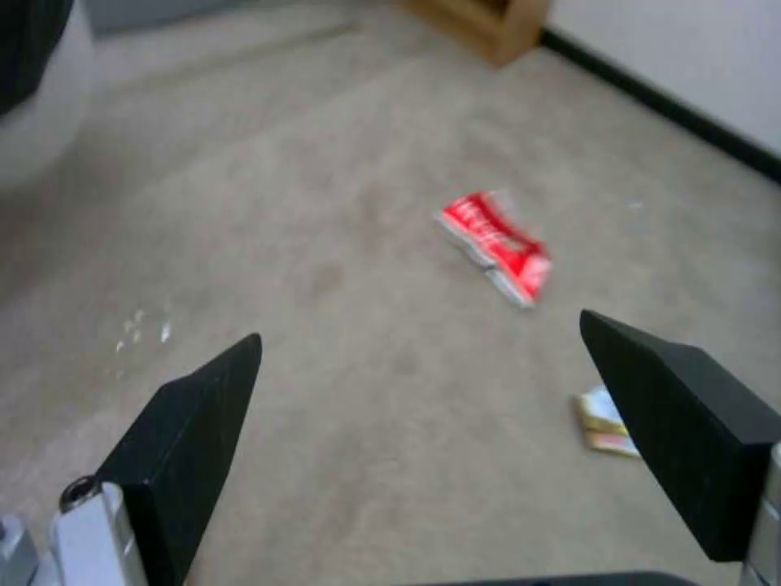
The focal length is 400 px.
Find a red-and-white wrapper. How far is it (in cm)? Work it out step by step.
Pixel: (496, 243)
Opposite edges: (479, 265), (518, 226)
Size in the image = sqrt((518 - 479)^2 + (265 - 226)^2) = 55 px
Actual size ≈ 7.3 cm
Distance from the camera = focal length * actual size / size in the image = 400 * 7.3 / 55 = 53.1 cm
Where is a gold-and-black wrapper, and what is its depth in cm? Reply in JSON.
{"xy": [606, 419], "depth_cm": 45.3}
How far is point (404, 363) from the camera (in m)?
0.44
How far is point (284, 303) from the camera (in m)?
0.45
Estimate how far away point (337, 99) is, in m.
0.74
